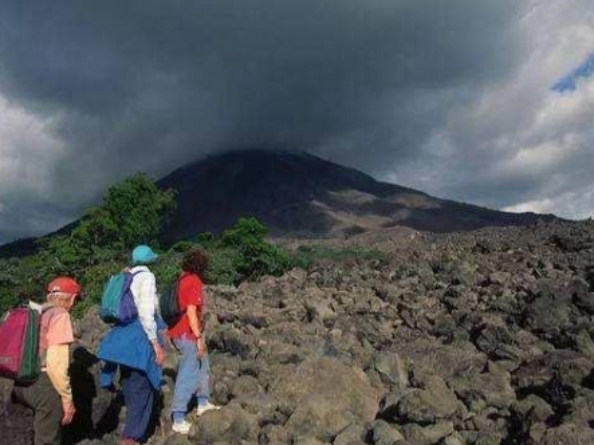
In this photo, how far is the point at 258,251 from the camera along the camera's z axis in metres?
33.7

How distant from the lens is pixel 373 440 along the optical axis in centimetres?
654

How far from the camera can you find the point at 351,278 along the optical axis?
21.4m

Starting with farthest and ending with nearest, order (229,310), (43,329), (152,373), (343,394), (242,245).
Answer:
(242,245)
(229,310)
(343,394)
(152,373)
(43,329)

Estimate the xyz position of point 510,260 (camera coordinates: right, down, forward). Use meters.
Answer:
(6.78, 1.22, 19.79)

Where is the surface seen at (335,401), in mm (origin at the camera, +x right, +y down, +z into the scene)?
(482, 2225, 7722)

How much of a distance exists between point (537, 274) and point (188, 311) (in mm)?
12562

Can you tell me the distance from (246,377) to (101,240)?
42481 mm

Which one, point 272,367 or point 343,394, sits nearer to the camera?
point 343,394

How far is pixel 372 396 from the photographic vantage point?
8.20 metres

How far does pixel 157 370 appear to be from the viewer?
6675 millimetres

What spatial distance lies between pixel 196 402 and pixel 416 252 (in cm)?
2104

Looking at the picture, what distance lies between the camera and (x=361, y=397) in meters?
7.99

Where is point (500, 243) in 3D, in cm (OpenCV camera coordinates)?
(815, 83, 2488)

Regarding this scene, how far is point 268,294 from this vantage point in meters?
20.4

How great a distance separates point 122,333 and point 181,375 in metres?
1.14

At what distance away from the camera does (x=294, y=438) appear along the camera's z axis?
267 inches

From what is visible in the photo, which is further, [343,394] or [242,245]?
[242,245]

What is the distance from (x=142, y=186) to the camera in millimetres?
55731

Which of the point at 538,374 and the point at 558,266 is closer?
the point at 538,374

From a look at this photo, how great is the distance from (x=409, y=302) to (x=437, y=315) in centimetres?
159

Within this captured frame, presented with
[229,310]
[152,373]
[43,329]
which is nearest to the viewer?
[43,329]

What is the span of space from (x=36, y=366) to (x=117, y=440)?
2.41 meters
